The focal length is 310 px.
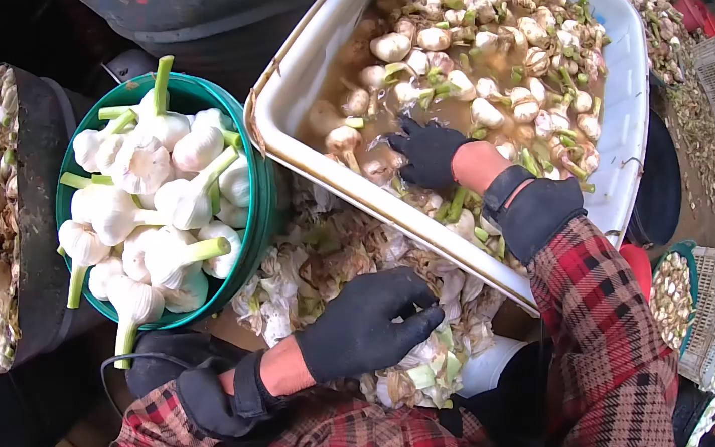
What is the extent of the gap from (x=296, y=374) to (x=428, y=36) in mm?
462

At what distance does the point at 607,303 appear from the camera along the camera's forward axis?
16.4 cm

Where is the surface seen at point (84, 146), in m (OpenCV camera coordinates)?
(-0.328, -0.101, 0.256)

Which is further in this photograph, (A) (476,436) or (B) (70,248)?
(A) (476,436)

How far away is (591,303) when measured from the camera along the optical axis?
175 mm

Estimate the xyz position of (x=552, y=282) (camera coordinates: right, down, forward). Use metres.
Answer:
(0.165, 0.047, 0.219)

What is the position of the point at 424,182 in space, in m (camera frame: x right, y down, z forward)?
(0.083, -0.051, 0.371)

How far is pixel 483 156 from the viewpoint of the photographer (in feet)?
0.965

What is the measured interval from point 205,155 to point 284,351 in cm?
19.2

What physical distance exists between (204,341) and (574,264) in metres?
0.365

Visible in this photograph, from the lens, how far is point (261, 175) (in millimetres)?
304

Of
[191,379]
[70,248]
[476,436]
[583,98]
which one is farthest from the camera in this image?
[583,98]

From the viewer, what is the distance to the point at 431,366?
379mm

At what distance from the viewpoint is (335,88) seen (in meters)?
0.402

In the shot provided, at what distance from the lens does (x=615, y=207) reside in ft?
1.085

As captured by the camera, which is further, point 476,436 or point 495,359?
point 495,359

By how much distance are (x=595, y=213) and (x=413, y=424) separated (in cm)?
38.9

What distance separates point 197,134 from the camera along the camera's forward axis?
0.256m

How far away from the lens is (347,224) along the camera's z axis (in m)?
0.535

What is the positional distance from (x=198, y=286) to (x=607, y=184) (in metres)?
0.589

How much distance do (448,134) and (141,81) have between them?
1.257 feet

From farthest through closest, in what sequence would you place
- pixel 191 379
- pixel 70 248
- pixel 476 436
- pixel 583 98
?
pixel 583 98 > pixel 476 436 > pixel 70 248 > pixel 191 379
